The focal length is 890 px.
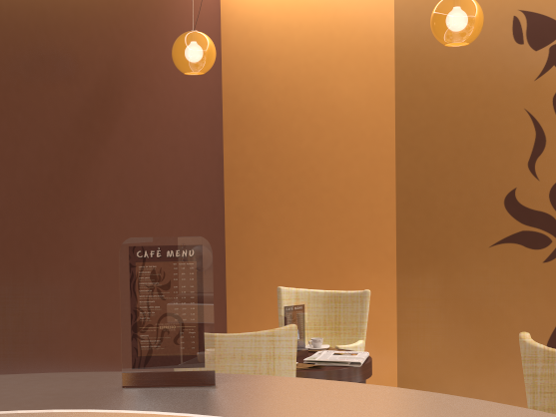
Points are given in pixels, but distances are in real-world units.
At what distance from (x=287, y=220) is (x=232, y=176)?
0.64 meters

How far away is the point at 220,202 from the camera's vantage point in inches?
291

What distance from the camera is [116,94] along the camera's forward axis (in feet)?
20.1

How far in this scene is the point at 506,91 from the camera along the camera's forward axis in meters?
6.34

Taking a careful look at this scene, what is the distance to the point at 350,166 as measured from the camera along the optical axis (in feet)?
22.6

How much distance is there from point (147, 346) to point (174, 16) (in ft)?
15.7

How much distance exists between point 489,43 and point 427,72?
48 cm

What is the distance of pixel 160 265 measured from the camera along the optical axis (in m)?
2.43

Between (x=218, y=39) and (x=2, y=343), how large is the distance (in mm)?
3452

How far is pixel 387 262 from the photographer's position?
6.76 m

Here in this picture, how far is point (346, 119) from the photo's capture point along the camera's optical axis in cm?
691

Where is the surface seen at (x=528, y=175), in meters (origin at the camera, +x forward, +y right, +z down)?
(6.27, 1.75, -0.23)

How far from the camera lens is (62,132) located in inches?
219

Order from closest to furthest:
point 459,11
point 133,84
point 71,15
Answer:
point 459,11 < point 71,15 < point 133,84

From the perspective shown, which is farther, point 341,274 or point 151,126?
point 341,274

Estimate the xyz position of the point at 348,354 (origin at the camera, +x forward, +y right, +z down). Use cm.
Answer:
(522, 42, 87)

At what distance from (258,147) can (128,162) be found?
1380 millimetres

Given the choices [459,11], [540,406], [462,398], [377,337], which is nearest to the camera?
[462,398]

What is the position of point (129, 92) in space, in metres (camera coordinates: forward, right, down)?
(6.27, -1.05, -0.82)

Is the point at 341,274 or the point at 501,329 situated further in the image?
the point at 341,274

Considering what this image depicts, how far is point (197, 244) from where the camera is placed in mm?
2431

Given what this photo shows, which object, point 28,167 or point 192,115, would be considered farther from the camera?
point 192,115

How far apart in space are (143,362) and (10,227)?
9.41 ft
